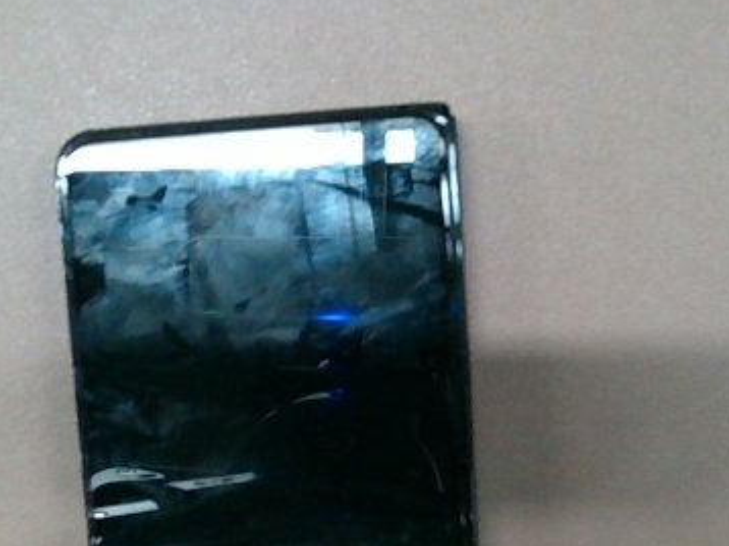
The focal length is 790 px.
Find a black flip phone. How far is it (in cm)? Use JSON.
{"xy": [265, 265], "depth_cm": 14.1}
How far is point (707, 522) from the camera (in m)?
0.151
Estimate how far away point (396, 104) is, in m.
0.138
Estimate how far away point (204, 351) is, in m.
0.143
